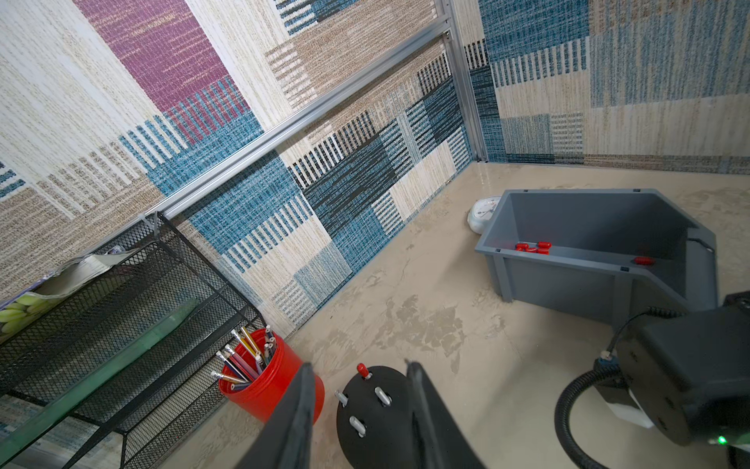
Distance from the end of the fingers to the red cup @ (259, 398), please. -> 37.4 cm
